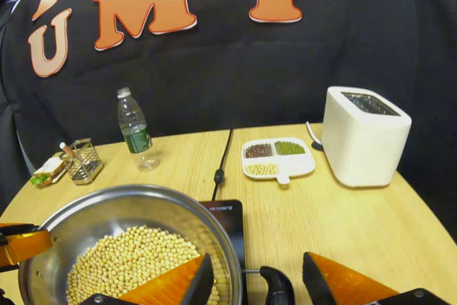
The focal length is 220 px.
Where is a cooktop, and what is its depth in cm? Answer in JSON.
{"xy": [228, 217], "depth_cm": 29.3}
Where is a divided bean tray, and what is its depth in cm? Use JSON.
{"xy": [277, 159], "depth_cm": 46.5}
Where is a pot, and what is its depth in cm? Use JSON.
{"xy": [117, 217], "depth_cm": 22.7}
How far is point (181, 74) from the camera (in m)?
0.599
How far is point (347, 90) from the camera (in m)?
0.412
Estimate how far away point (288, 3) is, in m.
0.471
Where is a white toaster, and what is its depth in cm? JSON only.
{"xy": [366, 134], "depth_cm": 29.5}
